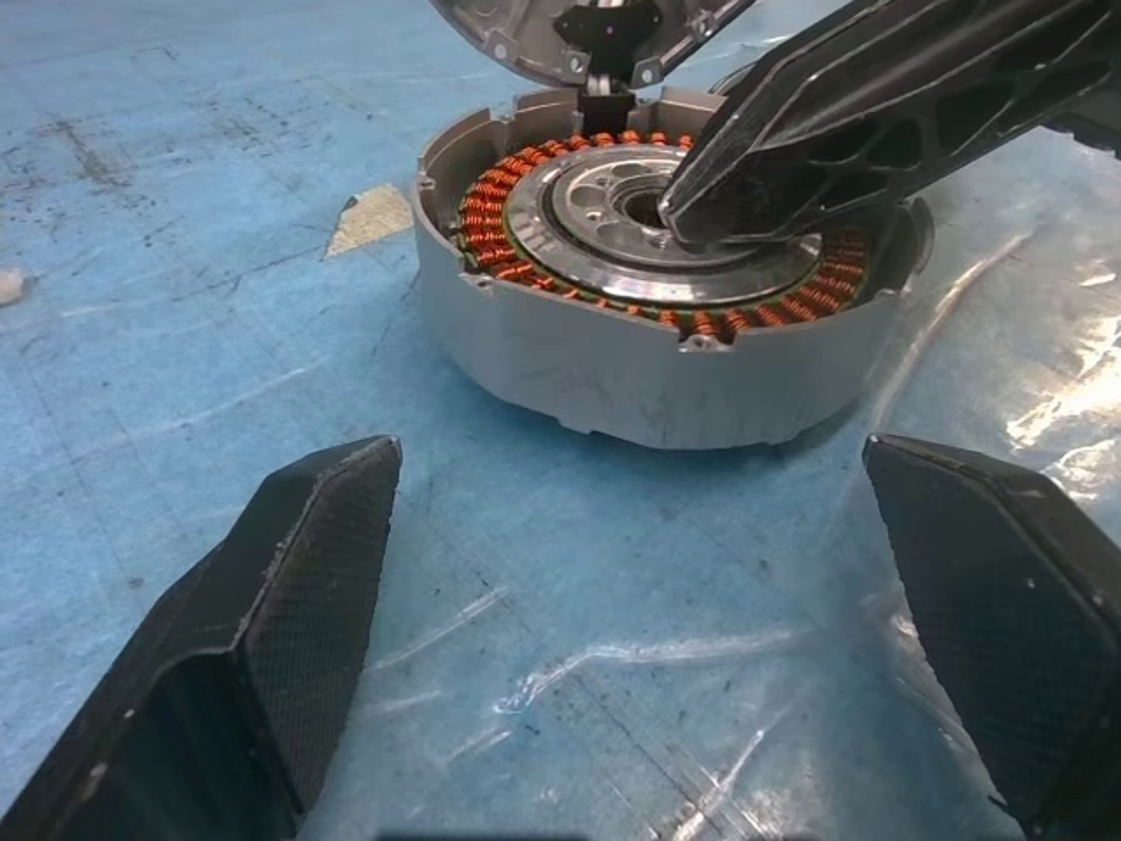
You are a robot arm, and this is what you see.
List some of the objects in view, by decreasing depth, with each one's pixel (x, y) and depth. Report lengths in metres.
1. beige tape piece: [377, 212]; 0.180 m
2. beige tape piece: [11, 279]; 0.152 m
3. gray motor housing: [584, 367]; 0.105 m

